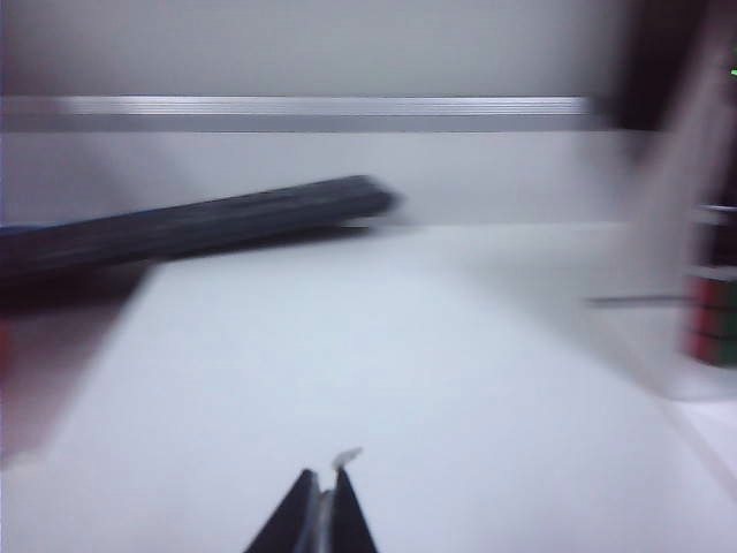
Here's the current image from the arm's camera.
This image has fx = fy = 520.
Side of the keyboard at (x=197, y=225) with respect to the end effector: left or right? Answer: Left
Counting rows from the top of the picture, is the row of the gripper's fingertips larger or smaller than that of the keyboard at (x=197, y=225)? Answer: Larger
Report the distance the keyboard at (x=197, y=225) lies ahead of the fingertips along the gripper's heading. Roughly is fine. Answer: 347 mm
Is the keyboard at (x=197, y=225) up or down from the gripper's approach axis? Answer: Down
